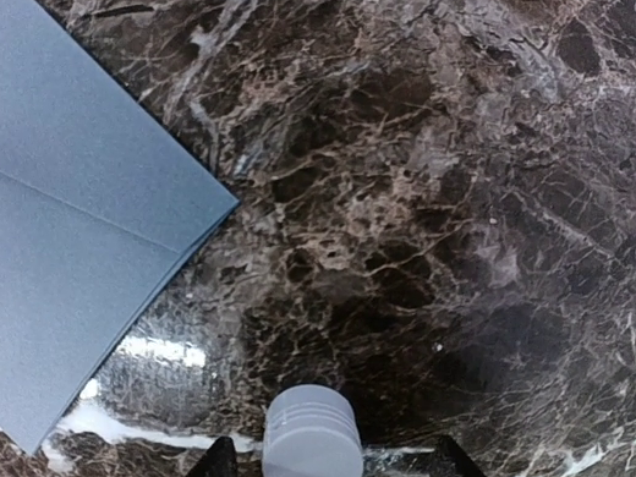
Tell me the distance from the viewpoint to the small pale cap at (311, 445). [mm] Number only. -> 83
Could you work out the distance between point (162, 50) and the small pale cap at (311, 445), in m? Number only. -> 0.100
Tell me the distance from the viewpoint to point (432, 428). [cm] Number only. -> 10.7
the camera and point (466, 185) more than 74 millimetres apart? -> Yep.
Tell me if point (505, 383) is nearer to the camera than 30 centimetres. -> Yep.
